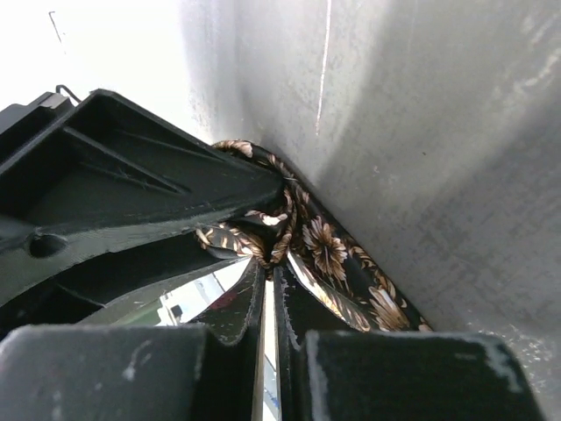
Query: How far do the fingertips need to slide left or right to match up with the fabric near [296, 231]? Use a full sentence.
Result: Laterally, the fabric near [296, 231] lies away from the gripper tips by 0.010 metres to the right.
